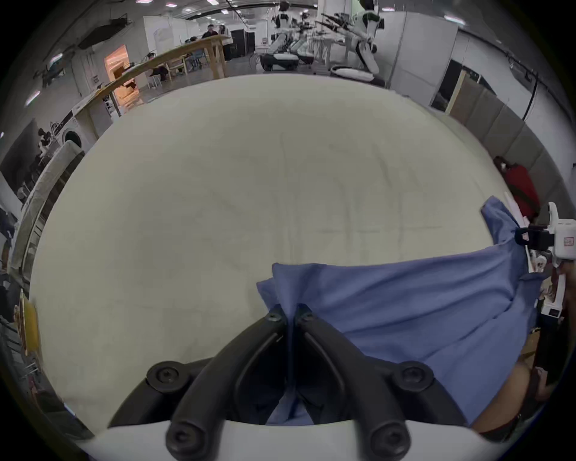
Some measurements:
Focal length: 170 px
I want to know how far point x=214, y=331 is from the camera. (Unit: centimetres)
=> 11.5
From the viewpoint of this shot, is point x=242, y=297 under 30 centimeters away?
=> yes
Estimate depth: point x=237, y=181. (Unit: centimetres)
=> 19.1
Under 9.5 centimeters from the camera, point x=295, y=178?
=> no
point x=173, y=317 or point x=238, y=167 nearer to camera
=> point x=173, y=317
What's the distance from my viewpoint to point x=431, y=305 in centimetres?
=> 12.3
